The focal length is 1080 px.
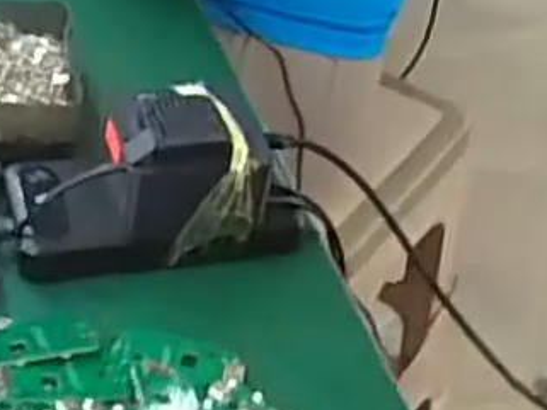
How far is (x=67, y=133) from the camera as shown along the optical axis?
0.610m

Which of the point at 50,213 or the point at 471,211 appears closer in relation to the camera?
the point at 50,213

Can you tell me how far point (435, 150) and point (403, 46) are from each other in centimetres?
12.2

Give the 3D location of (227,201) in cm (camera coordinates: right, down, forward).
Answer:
(-2.3, -0.2, 54.8)

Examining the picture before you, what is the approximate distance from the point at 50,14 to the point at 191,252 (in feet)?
0.670

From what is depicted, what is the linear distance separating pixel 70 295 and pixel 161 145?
0.091 meters

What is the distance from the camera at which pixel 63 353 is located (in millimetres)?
502

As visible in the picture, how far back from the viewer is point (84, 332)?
0.516 meters

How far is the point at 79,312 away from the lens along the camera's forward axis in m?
0.529

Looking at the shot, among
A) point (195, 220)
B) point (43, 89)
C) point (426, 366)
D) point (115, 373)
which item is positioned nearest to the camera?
point (115, 373)

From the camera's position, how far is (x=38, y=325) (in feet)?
1.682

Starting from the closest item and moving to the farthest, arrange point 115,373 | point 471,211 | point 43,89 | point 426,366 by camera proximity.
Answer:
point 115,373 < point 43,89 < point 426,366 < point 471,211

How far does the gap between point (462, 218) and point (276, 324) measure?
1087mm

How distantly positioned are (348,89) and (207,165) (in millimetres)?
621

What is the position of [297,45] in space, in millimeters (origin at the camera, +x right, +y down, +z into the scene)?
(19, -129, 869)

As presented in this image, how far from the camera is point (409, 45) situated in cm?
113.1

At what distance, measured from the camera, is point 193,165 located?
536mm

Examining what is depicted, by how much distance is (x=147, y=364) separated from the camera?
1.674 feet

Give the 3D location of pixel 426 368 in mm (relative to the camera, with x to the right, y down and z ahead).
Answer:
(191, 204, 1368)

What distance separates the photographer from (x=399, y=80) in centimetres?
116.1

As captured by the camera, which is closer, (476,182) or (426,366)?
(426,366)

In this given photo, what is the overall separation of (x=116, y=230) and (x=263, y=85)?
348 mm

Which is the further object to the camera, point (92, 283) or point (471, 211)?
point (471, 211)
